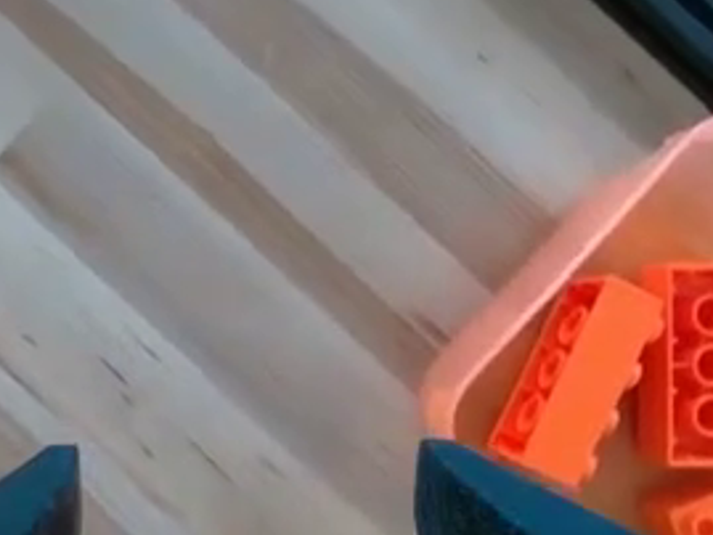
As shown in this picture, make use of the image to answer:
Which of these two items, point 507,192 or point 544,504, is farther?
point 507,192

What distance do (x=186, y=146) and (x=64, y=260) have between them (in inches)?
2.29

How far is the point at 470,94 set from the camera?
1.044 ft

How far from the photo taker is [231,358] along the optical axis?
298mm

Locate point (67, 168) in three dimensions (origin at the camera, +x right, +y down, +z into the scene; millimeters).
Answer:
(-100, -35, 290)

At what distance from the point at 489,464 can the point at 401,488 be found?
21.3cm

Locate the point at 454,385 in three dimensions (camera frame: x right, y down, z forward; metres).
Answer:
(0.026, 0.033, 0.251)

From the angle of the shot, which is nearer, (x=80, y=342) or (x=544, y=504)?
(x=544, y=504)

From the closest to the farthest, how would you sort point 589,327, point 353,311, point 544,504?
point 544,504 → point 589,327 → point 353,311

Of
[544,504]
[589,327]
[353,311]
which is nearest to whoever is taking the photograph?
[544,504]

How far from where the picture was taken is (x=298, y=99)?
307mm

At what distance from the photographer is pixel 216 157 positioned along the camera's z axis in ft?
0.985

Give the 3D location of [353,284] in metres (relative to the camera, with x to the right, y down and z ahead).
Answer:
(-0.002, 0.006, 0.307)

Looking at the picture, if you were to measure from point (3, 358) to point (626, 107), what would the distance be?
0.768ft

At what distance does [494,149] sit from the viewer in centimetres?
31.9

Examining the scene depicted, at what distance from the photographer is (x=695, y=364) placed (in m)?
0.302

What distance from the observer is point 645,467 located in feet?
1.048

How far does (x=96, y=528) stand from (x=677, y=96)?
25.2 centimetres

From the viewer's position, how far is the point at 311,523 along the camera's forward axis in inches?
11.83

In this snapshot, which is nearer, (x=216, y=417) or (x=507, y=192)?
(x=216, y=417)

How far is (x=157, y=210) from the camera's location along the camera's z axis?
0.295 m

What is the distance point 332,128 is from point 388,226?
3.9cm

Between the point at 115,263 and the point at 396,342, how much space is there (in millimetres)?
102
